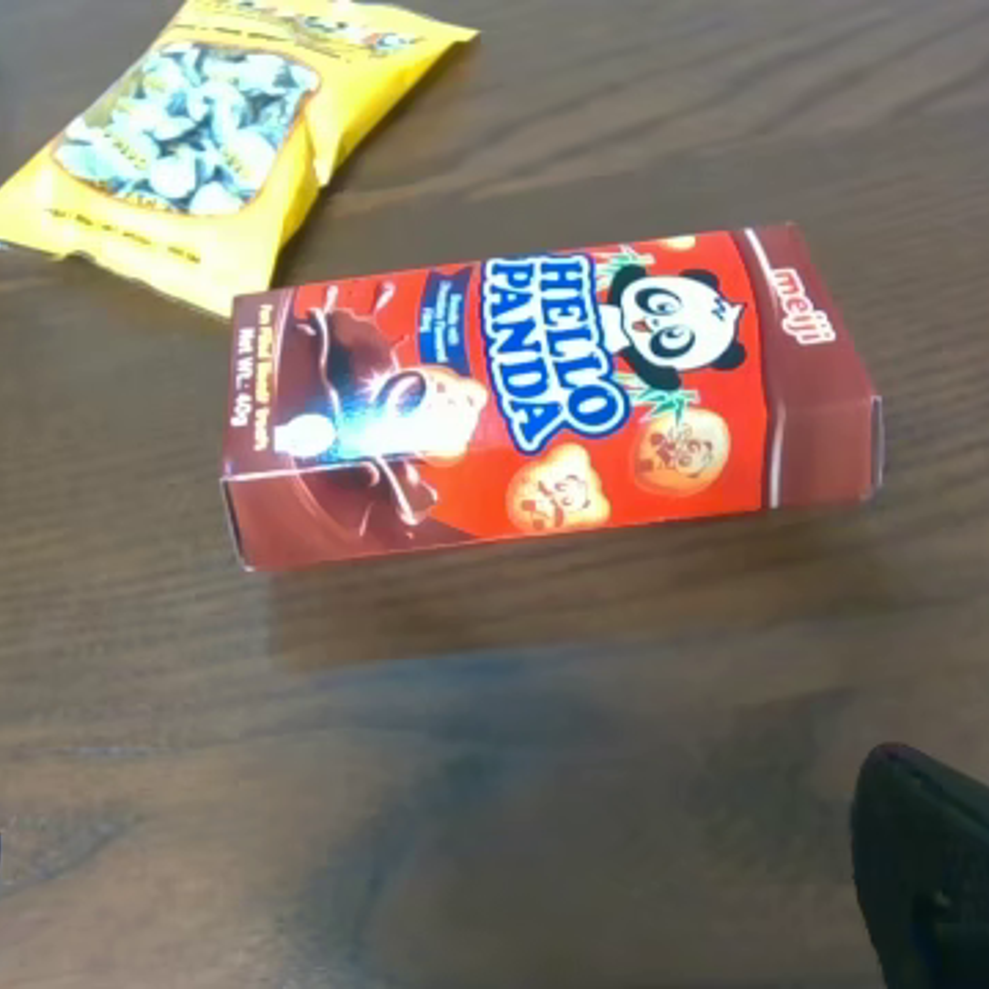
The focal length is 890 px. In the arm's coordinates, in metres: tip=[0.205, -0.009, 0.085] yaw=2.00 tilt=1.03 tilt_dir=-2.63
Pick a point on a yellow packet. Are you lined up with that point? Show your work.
Yellow packet: at (168, 190)
Where the gripper would land if it went straight down: (470, 944)
Gap right in the image ≈ -0.087 m
Gap up in the image ≈ 0.209 m
Image right, in the arm's axes = (cos(yaw), sin(yaw)) = (cos(2.00), sin(2.00)) = (-0.416, 0.909)
Image up, in the arm's axes = (-sin(yaw), cos(yaw)) = (-0.909, -0.416)
Move = gap right · image right + gap up · image up = -0.087 · (-0.416, 0.909) + 0.209 · (-0.909, -0.416) = (-0.154, -0.166) m
Goal = tip + move = (0.205, -0.009) + (-0.154, -0.166) = (0.051, -0.175) m
Distance to move = √((-0.154)² + (-0.166)²) = 0.226 m
Lined up (within 0.02 m)? 0.226 ≥ 0.02, so no
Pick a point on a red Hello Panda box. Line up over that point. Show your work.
Red Hello Panda box: at (594, 385)
Where the gripper would land if it went straight down: (470, 944)
Gap right in the image ≈ 0.033 m
Gap up in the image ≈ 0.103 m
Image right, in the arm's axes = (cos(yaw), sin(yaw)) = (cos(2.00), sin(2.00)) = (-0.416, 0.909)
Image up, in the arm's axes = (-sin(yaw), cos(yaw)) = (-0.909, -0.416)
Move = gap right · image right + gap up · image up = 0.033 · (-0.416, 0.909) + 0.103 · (-0.909, -0.416) = (-0.107, -0.013) m
Goal = tip + move = (0.205, -0.009) + (-0.107, -0.013) = (0.098, -0.022) m
Distance to move = √((-0.107)² + (-0.013)²) = 0.108 m
Lined up to begin with (within 0.02 m)? 0.108 ≥ 0.02, so no
